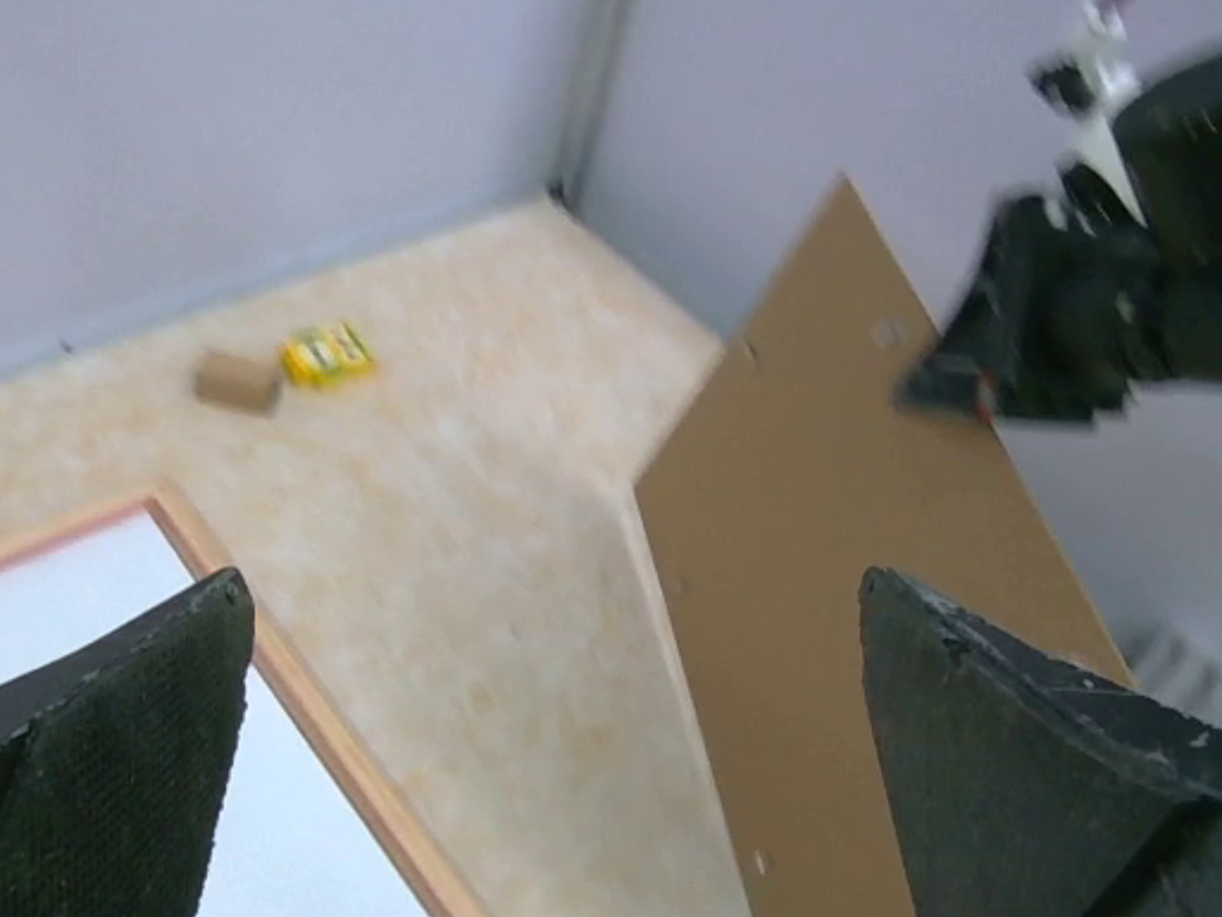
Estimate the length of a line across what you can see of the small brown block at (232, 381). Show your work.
Actual span: about 6.6 cm
Edges: (195, 373), (279, 391)
Span in the image = sqrt((279 - 195)^2 + (391 - 373)^2) = 86 px
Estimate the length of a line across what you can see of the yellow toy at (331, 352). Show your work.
Actual span: about 6.8 cm
Edges: (285, 368), (364, 342)
Span in the image = sqrt((364 - 285)^2 + (368 - 342)^2) = 83 px
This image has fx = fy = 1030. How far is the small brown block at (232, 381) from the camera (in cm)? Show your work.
Depth = focal length * actual span / span in the image = 1030 * 6.6 / 86 = 79.0 cm
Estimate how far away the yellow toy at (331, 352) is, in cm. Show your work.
Depth = focal length * actual span / span in the image = 1030 * 6.8 / 83 = 84.4 cm
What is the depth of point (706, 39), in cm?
93.7
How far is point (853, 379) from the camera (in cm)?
55.5
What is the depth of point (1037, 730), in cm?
9.2
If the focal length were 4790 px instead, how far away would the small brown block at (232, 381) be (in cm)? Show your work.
Depth = focal length * actual span / span in the image = 4790 * 6.6 / 86 = 367.6 cm
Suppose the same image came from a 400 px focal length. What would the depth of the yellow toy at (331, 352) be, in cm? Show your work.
Depth = focal length * actual span / span in the image = 400 * 6.8 / 83 = 32.8 cm
